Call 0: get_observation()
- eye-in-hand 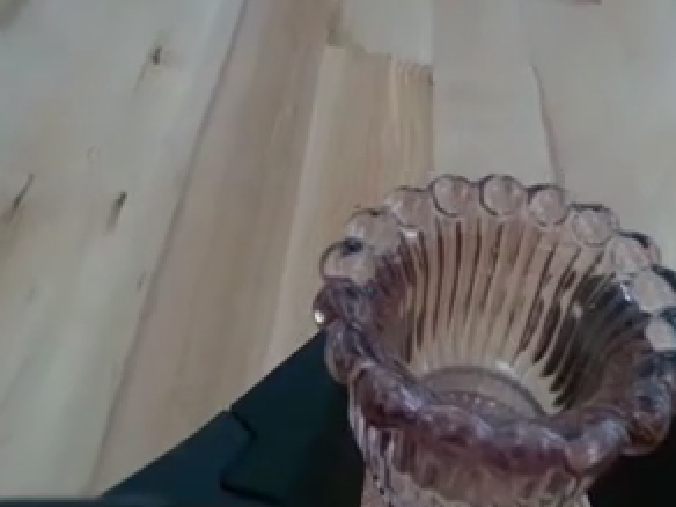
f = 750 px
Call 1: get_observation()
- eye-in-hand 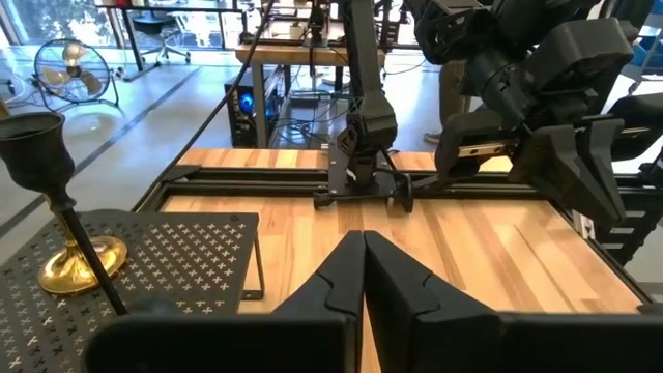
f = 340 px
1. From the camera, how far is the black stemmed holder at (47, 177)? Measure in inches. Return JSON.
{"result_in": 6.2}
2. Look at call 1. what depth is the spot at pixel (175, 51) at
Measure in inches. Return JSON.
{"result_in": 162.2}
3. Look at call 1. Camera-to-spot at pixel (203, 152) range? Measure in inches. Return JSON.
{"result_in": 30.6}
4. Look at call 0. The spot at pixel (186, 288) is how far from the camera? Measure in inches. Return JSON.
{"result_in": 8.3}
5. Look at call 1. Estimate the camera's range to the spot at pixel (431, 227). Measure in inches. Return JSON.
{"result_in": 22.6}
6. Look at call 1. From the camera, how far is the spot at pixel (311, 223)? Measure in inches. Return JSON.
{"result_in": 22.8}
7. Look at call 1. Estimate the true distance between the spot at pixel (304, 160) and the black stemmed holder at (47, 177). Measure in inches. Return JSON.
{"result_in": 23.6}
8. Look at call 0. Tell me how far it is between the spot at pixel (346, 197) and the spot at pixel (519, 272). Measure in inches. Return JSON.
{"result_in": 5.9}
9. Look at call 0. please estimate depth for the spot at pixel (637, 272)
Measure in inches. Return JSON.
{"result_in": 3.3}
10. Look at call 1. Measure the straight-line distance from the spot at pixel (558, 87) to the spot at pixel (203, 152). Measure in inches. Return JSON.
{"result_in": 27.7}
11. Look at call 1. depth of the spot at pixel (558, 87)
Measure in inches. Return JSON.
{"result_in": 10.2}
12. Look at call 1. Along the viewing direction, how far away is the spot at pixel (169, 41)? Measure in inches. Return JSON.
{"result_in": 160.1}
